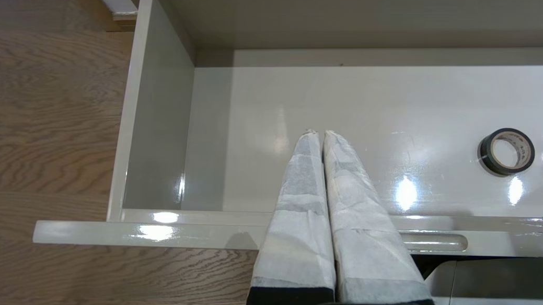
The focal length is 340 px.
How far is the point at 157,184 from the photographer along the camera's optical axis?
0.388 metres

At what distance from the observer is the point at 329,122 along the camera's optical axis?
0.492m

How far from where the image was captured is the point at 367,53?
1.702ft

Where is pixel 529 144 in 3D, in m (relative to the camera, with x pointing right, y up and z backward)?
(0.340, 0.010, -0.426)

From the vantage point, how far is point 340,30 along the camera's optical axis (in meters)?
0.478

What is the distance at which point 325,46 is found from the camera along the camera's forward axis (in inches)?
20.19

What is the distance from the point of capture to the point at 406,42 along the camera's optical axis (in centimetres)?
48.9

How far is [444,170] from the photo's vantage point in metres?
0.460

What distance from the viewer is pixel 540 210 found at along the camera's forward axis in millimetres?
421

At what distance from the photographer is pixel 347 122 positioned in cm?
49.0
